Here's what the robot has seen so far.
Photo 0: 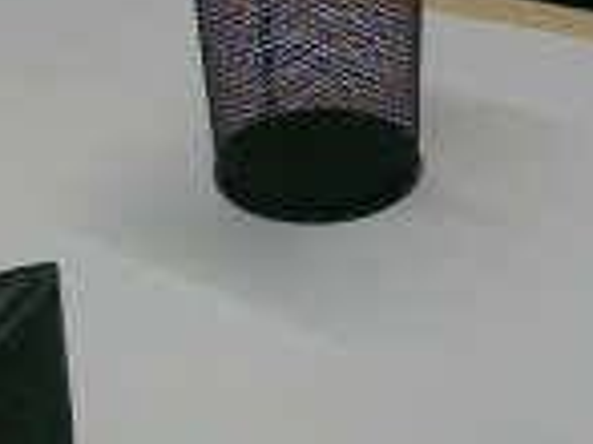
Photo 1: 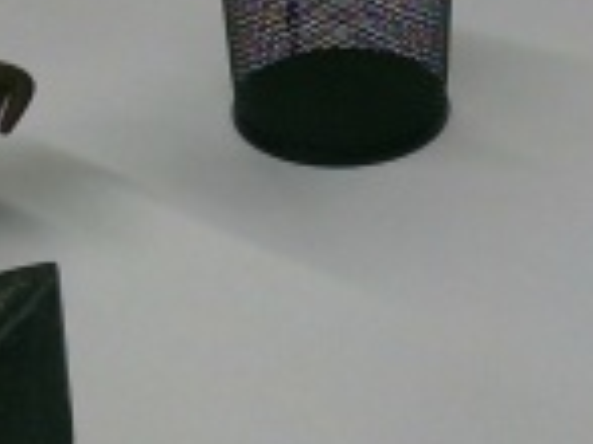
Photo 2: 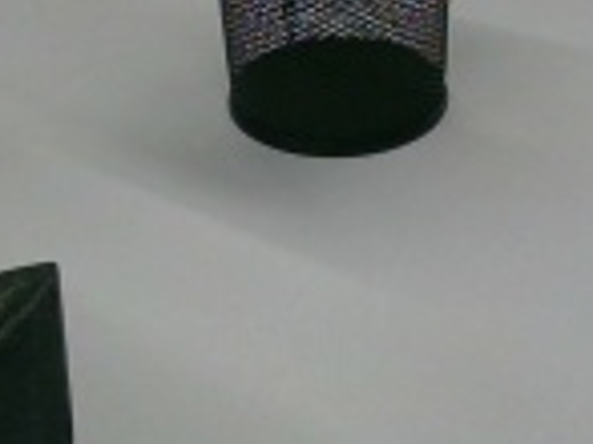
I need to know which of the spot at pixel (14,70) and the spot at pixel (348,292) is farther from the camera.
spot at pixel (14,70)
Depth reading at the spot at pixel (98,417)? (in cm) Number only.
22.2
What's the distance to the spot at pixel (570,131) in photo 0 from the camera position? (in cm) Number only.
37.4
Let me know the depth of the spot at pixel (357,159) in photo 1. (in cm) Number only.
31.2
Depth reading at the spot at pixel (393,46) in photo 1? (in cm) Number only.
28.9
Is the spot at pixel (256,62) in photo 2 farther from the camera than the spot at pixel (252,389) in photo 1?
Yes.
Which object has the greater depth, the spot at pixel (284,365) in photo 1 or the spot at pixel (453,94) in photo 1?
spot at pixel (453,94) in photo 1
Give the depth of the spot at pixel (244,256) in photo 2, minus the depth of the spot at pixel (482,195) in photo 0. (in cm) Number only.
-6.6
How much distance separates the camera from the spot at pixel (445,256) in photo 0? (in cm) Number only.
30.4
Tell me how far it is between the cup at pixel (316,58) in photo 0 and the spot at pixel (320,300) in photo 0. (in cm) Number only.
7.9
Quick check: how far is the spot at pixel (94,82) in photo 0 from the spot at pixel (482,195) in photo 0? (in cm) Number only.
20.7
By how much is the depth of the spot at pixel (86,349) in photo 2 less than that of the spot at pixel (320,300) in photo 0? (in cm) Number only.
4.6
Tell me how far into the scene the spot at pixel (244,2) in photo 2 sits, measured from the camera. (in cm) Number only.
29.0
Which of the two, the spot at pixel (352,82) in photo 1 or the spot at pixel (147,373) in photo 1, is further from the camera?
spot at pixel (352,82) in photo 1
